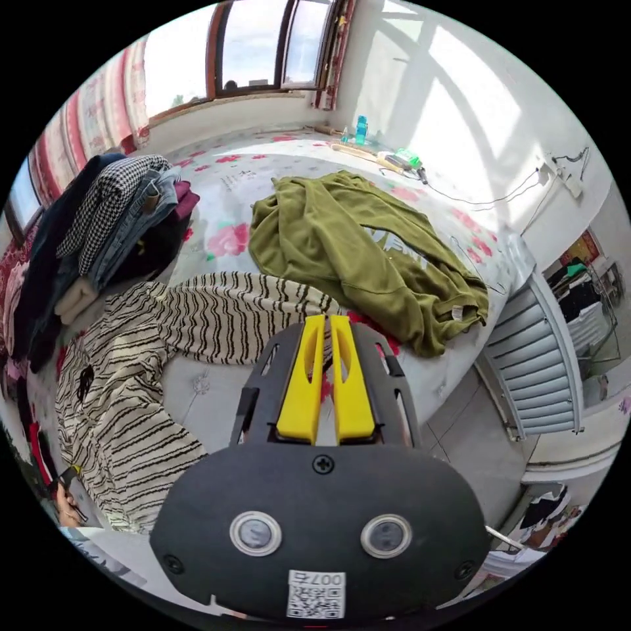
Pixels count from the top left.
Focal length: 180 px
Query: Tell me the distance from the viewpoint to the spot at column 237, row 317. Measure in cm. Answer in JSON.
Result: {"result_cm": 27.3}
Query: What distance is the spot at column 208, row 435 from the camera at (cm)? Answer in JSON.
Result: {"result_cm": 22.1}
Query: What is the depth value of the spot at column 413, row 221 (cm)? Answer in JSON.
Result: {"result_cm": 47.2}
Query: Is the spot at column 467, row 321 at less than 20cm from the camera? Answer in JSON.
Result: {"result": false}
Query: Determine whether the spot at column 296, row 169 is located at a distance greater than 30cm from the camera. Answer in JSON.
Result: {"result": true}
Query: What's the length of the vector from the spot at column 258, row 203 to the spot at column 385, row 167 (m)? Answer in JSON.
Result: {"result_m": 0.767}
